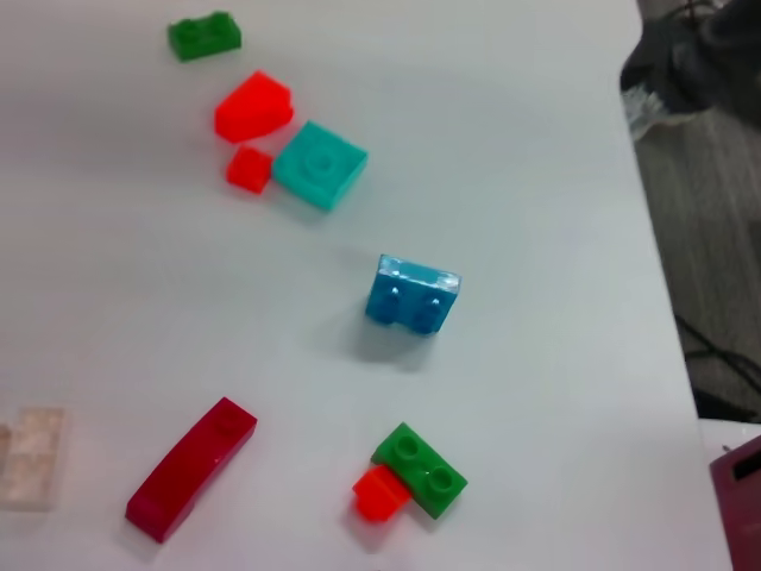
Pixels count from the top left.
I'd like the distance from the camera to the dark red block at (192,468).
about 23.9 cm
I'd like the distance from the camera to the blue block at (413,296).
about 27.4 cm
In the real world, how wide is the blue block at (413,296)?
about 3.1 cm
